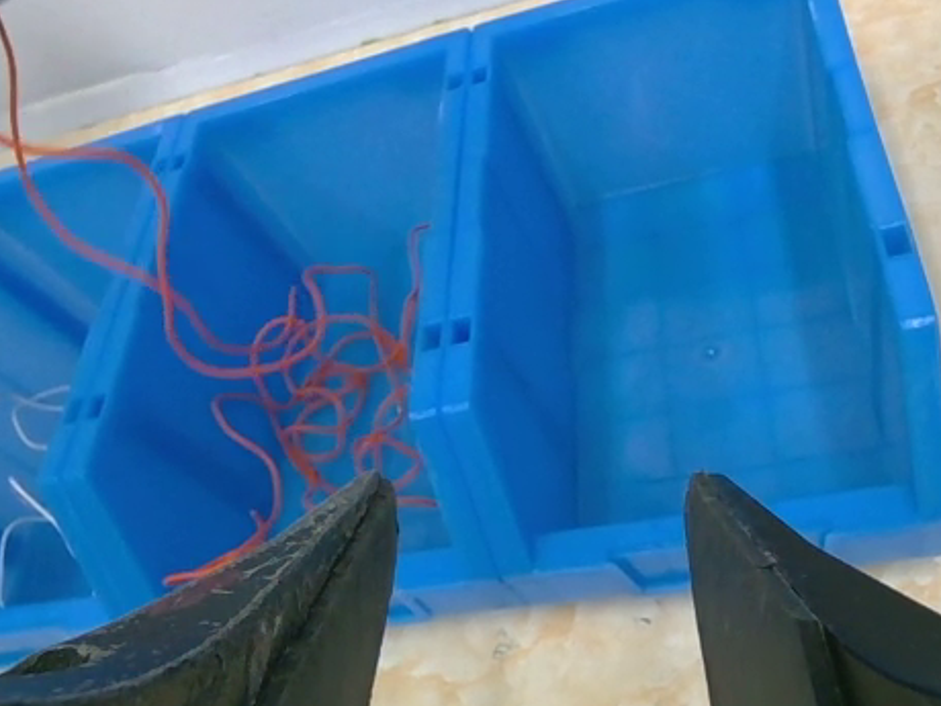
[request] In the direction the gripper is pointing, how far off is the blue bin seen at (x=684, y=328)?
[reply] 0.196 m
[request] Must the jaws be moved left so they line up with the blue bin seen at (x=684, y=328)?
[reply] No
